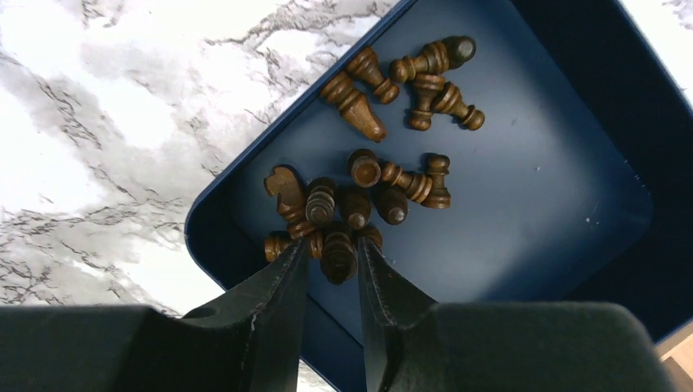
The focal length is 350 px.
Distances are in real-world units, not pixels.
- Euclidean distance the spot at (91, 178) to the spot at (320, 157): 12.8 centimeters.
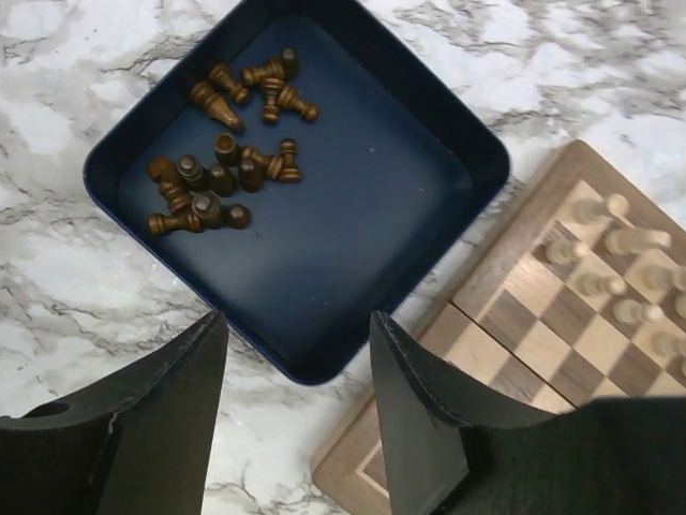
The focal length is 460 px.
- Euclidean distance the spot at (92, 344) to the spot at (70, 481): 27.4 centimeters.
